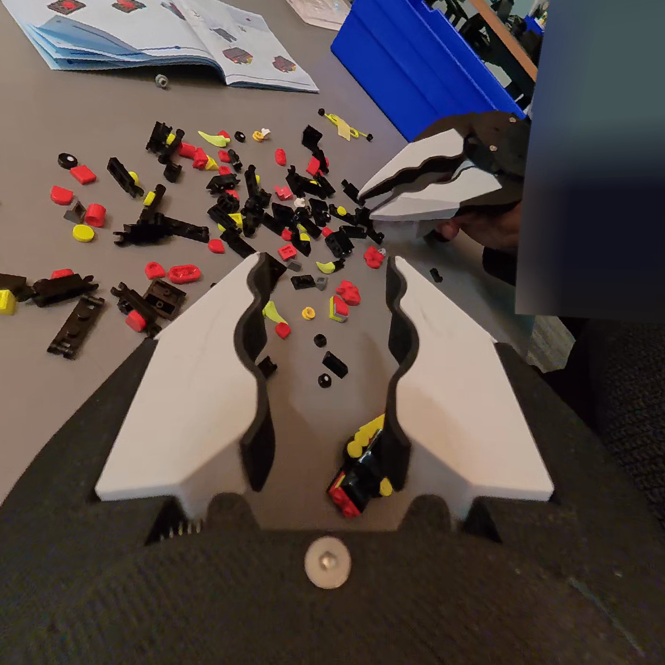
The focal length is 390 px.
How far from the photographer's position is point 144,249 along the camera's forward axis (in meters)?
0.189

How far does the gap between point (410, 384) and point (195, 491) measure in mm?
45

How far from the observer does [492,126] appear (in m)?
0.297

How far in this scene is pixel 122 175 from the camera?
191 millimetres

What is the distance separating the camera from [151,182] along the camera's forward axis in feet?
0.687

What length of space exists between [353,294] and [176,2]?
11.18 inches

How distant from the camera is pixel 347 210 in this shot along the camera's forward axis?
32.4 cm

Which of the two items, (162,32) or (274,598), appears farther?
(162,32)

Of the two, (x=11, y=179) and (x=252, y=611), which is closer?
(x=252, y=611)

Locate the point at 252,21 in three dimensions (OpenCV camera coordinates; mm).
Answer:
(-81, -319, 369)

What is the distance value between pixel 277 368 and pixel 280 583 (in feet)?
0.503

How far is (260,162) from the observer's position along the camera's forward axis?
0.916ft

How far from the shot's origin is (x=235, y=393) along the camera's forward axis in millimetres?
81

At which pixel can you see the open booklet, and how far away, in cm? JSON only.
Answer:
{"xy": [112, 15], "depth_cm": 22.6}

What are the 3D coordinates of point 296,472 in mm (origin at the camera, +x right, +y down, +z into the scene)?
(-17, 64, 190)

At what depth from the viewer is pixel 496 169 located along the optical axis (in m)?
0.287

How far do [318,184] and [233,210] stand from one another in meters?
0.099

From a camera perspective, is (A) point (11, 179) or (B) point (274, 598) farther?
(A) point (11, 179)
